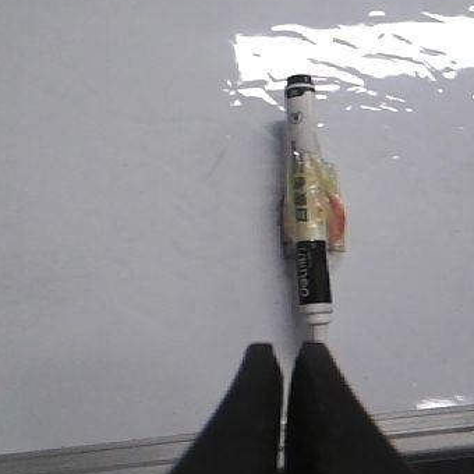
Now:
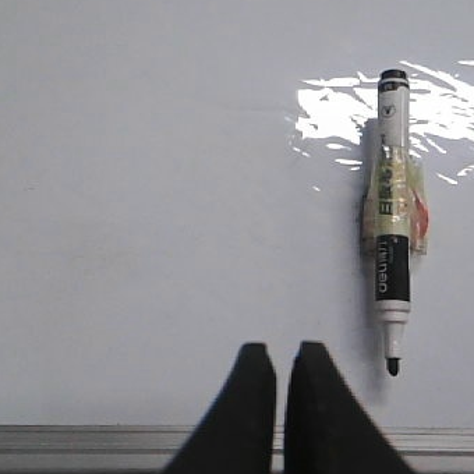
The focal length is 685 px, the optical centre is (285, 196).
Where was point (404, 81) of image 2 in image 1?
[310, 85]
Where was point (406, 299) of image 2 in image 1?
[328, 300]
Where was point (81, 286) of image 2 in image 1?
[11, 318]
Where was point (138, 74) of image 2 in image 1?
[47, 96]
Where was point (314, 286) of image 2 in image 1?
[241, 293]
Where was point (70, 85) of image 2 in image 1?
out of view
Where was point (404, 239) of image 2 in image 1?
[322, 243]
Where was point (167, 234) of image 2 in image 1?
[93, 257]
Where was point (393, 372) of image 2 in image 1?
hidden
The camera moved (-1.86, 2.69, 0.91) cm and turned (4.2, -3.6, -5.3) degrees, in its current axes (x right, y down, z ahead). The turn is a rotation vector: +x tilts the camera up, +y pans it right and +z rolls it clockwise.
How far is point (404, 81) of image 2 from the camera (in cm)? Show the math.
Same point in image 1: (310, 85)
Lens distortion: small
Corrected for the turn = (310, 85) rotated by (-4.2, 3.6, 5.3) degrees = (361, 140)
Shift in y = 140 - 81 = 59 px
Pixels from centre = 140 - 196 = -56 px
Depth = (focal length * move down - pixels from centre * move ahead) / shift = (685 * 2.69 - (-56) * 0.91) / 59 = (1842.65 - (-50.96)) / 59 = 1893.61 / 59 = 32.1 cm
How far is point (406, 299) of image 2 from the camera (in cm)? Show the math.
Same point in image 1: (328, 300)
Lens distortion: small
Corrected for the turn = (328, 300) rotated by (-4.2, 3.6, 5.3) degrees = (360, 358)
Shift in y = 358 - 299 = 59 px
Pixels from centre = 358 - 196 = 162 px
Depth = (focal length * move down - pixels from centre * move ahead) / shift = (685 * 2.69 - 162 * 0.91) / 59 = (1842.65 - 147.42) / 59 = 1695.23 / 59 = 28.7 cm
